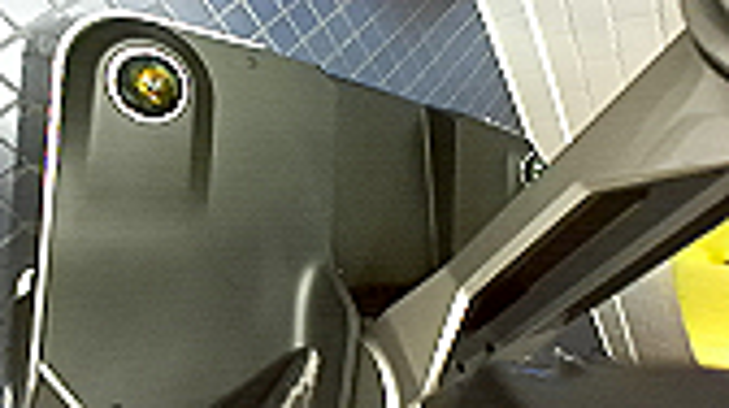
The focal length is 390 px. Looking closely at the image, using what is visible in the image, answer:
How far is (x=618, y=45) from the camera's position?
80.7 centimetres

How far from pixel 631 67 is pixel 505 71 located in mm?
283

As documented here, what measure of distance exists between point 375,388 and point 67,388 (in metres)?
0.224

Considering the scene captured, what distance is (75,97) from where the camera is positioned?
252 millimetres

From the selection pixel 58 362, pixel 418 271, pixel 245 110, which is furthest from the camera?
pixel 418 271

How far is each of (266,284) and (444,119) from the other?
1.059 feet

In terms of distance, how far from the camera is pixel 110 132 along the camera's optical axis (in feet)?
0.867

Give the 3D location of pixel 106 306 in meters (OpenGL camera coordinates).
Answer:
(-0.174, -0.064, -0.267)

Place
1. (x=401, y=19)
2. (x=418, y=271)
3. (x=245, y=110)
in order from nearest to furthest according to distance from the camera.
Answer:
(x=245, y=110), (x=418, y=271), (x=401, y=19)

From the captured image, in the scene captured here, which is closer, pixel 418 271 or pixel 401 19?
pixel 418 271

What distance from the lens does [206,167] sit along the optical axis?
0.308m

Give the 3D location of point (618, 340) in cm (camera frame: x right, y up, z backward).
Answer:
(111.5, -54.6, -165.5)

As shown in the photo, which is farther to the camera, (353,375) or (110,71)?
(353,375)

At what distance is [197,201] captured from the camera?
0.304m

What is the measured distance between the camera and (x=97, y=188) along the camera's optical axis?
0.263m

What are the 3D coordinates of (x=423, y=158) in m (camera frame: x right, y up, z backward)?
(0.086, 0.074, -0.521)

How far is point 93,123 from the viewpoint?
0.848 ft

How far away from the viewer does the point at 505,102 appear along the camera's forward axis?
1.031m

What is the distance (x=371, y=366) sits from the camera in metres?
0.340

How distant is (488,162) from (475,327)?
0.956 ft

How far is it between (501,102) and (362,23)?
1.568 ft

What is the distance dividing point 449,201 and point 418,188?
0.042 m
